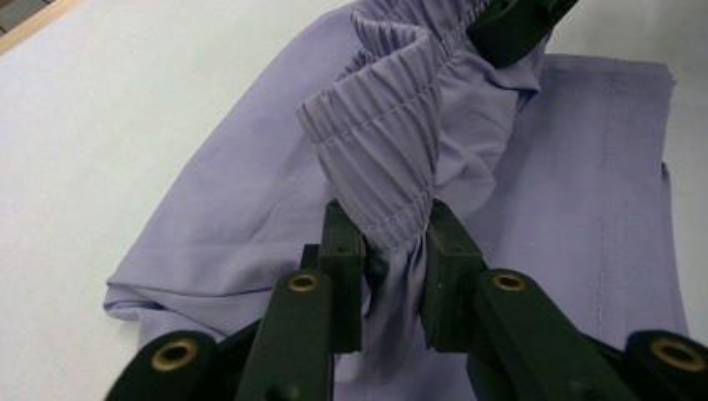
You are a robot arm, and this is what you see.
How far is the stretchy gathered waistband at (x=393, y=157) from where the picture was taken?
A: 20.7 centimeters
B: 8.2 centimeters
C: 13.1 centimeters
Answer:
B
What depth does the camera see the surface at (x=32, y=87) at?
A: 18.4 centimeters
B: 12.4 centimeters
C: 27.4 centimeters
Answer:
C
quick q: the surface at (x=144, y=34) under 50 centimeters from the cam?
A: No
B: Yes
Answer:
B
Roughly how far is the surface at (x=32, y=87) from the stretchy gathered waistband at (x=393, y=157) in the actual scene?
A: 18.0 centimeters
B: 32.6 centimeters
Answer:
B
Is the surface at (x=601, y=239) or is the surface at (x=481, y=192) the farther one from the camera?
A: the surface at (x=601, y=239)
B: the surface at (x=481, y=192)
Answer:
A
